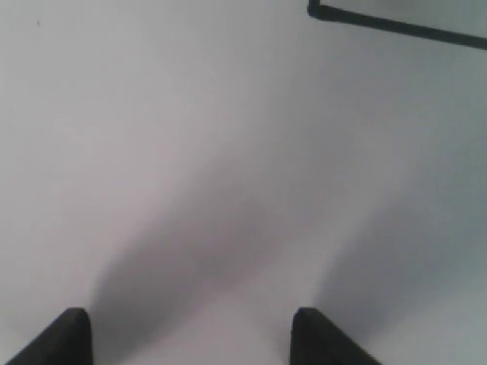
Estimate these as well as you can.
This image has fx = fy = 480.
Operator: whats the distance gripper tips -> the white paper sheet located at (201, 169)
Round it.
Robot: Approximately 4 cm.
